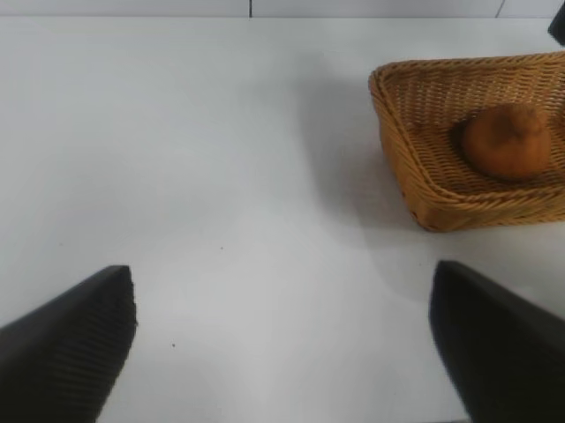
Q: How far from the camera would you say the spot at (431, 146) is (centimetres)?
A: 50.8 cm.
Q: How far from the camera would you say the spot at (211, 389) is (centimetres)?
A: 34.4 cm.
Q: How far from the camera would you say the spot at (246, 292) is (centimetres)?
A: 39.9 cm.
